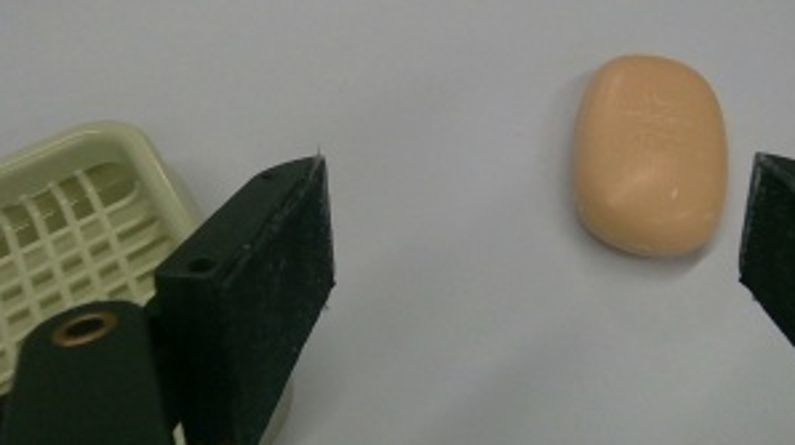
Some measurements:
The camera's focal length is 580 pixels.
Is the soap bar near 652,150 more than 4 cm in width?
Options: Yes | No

Yes

